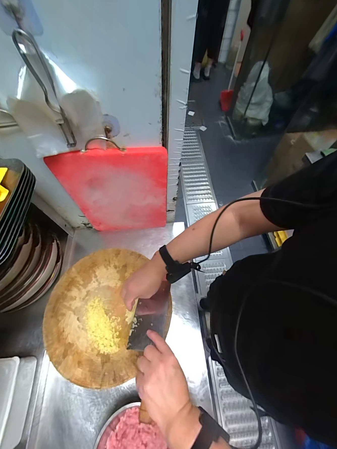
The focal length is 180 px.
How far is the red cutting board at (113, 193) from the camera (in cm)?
58.5
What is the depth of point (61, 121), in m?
0.31
